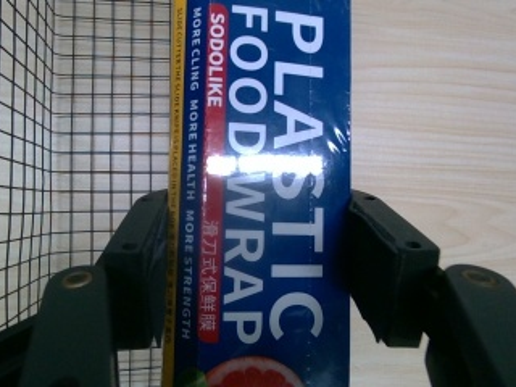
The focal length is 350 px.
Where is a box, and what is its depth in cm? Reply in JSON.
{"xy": [258, 321], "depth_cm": 8.6}
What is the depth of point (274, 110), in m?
0.093
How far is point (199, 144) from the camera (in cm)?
8.9
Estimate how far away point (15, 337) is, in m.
0.064
